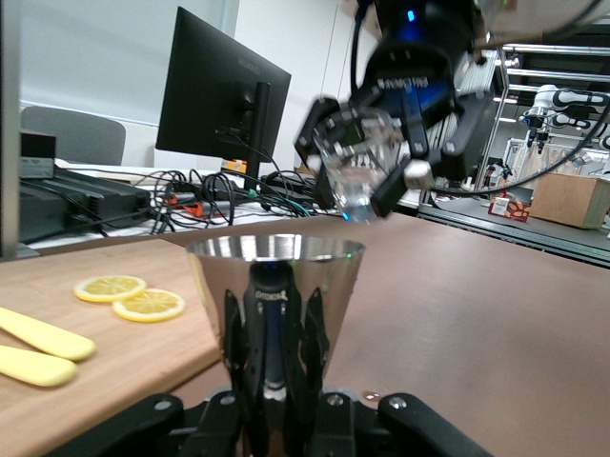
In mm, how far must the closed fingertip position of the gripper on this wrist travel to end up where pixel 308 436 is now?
67

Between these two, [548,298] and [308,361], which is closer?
[308,361]

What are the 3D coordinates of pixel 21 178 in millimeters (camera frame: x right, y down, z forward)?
(-412, -78, 525)

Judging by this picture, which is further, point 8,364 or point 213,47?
point 213,47

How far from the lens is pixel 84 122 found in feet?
6.27

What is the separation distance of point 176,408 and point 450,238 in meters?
1.08

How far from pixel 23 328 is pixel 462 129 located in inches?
12.97

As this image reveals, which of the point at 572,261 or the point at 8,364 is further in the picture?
the point at 572,261

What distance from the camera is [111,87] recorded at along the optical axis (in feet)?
7.34

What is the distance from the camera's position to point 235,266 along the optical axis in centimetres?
8.2

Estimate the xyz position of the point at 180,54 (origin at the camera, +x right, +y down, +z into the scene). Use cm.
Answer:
(-28.7, -39.9, 82.2)

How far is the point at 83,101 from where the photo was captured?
2108 mm

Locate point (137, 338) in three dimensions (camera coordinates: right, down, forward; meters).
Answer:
(-0.128, 0.080, 0.275)

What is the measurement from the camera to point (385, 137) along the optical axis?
0.25 metres

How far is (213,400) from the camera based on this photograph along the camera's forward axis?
0.386ft

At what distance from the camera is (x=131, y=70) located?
2.33 meters

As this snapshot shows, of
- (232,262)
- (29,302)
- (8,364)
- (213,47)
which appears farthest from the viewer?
(213,47)

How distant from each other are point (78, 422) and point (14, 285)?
0.598 ft

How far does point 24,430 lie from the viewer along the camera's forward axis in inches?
7.23

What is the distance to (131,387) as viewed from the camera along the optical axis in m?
0.23

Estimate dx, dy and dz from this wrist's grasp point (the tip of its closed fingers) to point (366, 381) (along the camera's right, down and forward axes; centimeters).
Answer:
(5.9, 6.3, 14.4)

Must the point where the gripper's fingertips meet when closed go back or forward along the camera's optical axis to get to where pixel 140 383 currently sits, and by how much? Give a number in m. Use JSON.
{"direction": "forward", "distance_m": 0.068}

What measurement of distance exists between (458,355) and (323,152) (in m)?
0.27

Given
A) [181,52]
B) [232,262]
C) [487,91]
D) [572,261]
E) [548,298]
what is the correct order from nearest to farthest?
[232,262]
[487,91]
[548,298]
[181,52]
[572,261]

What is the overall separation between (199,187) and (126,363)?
24.71 inches

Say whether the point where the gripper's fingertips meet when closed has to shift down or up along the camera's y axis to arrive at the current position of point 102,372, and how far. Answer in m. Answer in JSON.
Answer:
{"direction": "down", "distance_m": 0.027}

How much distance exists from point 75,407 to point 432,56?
0.32 m
